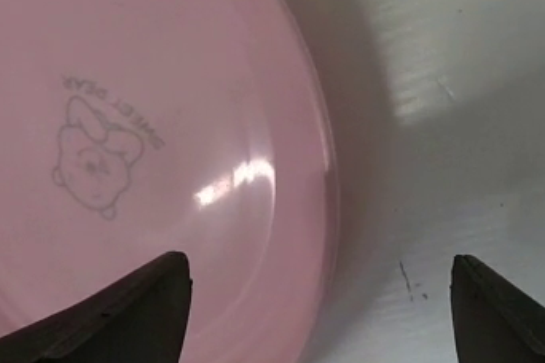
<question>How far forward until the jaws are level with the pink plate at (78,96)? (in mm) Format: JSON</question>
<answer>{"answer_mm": 77}</answer>
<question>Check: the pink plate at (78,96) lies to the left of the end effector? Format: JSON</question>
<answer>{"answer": true}</answer>
